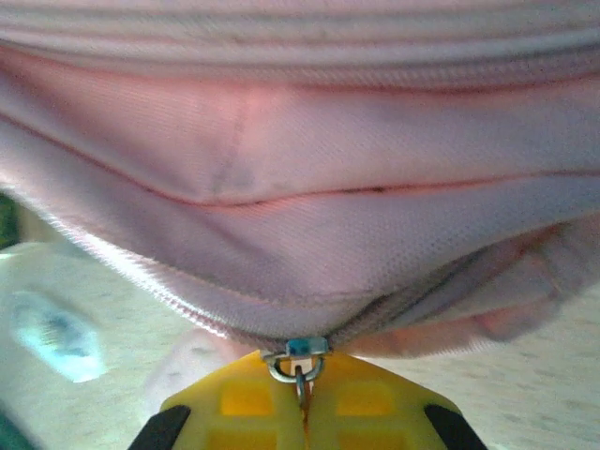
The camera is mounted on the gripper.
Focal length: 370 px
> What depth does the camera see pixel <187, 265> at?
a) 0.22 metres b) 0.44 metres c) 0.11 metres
c) 0.11 metres
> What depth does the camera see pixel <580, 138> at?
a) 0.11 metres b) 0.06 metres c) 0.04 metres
a) 0.11 metres
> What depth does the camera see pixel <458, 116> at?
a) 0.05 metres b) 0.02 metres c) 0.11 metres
c) 0.11 metres
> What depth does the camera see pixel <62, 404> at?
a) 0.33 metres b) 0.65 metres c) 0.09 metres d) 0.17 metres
a) 0.33 metres
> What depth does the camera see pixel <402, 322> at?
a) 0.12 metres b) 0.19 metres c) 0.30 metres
a) 0.12 metres
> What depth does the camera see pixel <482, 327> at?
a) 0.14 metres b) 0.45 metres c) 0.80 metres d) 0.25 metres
a) 0.14 metres
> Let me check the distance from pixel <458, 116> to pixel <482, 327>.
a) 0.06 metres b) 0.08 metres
b) 0.08 metres
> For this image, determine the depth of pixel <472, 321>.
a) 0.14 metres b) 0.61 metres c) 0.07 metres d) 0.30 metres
a) 0.14 metres
